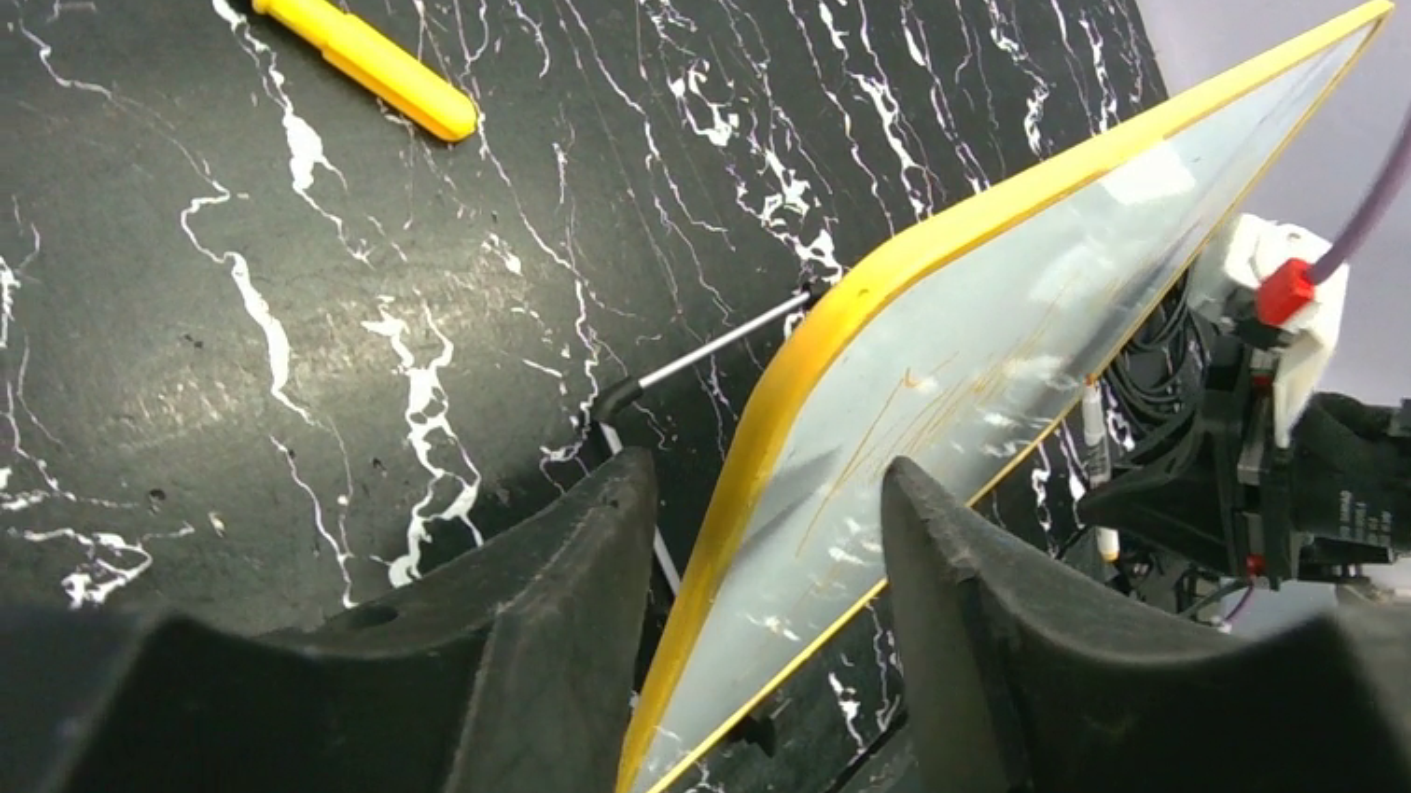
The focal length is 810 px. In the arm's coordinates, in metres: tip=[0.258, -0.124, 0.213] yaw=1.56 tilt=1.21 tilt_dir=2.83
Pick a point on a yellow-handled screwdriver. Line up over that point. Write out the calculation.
Yellow-handled screwdriver: pixel (359, 51)
Going straight down, the gripper lands at: (763, 462)
Gap right in the picture ≈ -0.051 m
Gap up in the picture ≈ 0.163 m
Picture right, in the arm's axes = (cos(yaw), sin(yaw)) = (cos(1.56), sin(1.56)) = (0.011, 1.000)
Picture up, in the arm's axes = (-sin(yaw), cos(yaw)) = (-1.000, 0.011)
Move = gap right * picture right + gap up * picture up = -0.051 * (0.011, 1.000) + 0.163 * (-1.000, 0.011) = (-0.164, -0.049) m
New position = tip + move = (0.258, -0.124) + (-0.164, -0.049) = (0.094, -0.173) m
Distance to move = sqrt((-0.164)^2 + (-0.049)^2) = 0.171 m
Already lined up (within 0.02 m)? 0.171 >= 0.02, so no
